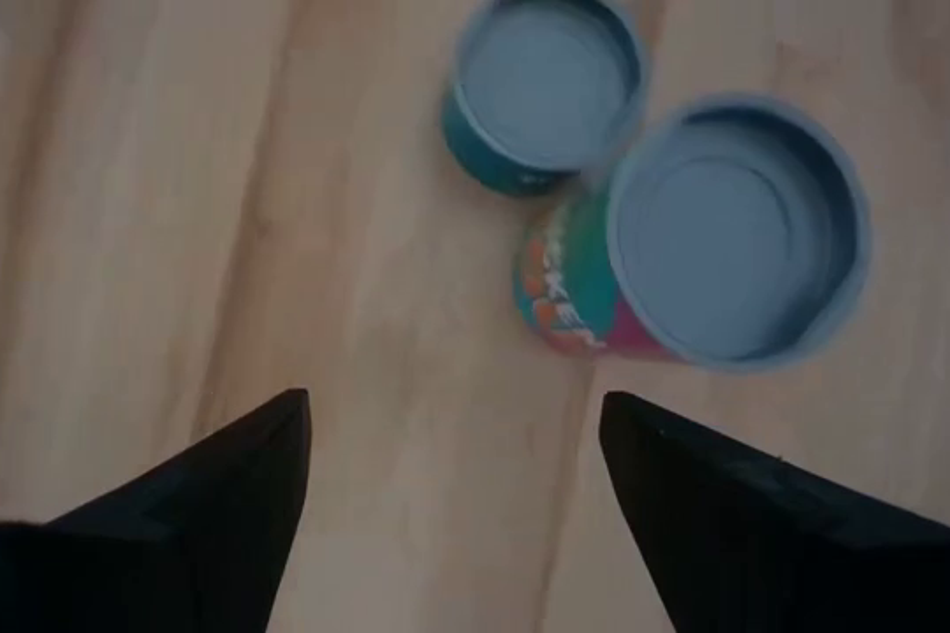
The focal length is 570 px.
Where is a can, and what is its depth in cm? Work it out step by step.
Location: (694, 264)
Opposite edges: (681, 361), (710, 97)
Size in the image = √((710 − 681)² + (361 − 97)²) = 266 px
Physical size ≈ 6.2 cm
Depth = focal length × physical size / size in the image = 570 × 6.2 / 266 = 13.3 cm
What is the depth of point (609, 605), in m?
0.216
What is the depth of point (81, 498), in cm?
19.8
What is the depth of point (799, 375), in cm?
22.5
